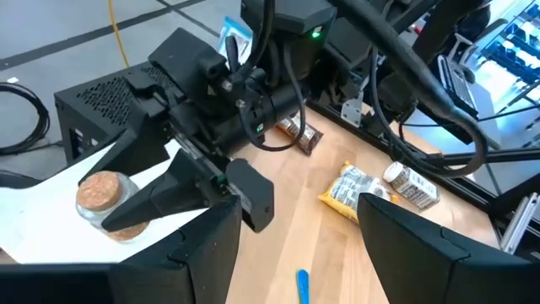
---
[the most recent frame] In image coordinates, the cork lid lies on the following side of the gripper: left.
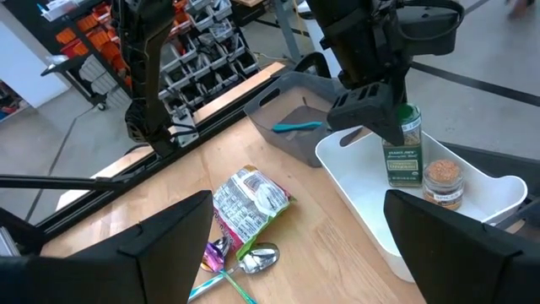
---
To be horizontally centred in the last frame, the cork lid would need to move left.
